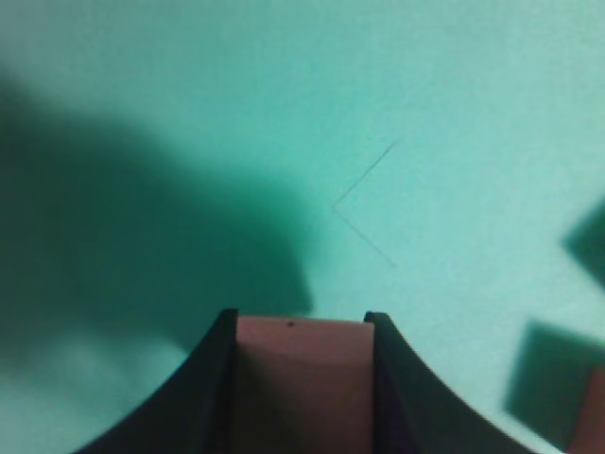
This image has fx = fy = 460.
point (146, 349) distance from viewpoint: 0.148 metres
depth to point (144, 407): 0.076 metres
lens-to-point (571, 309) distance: 0.153 metres
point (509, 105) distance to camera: 0.154 metres
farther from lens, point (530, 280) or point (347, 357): point (530, 280)
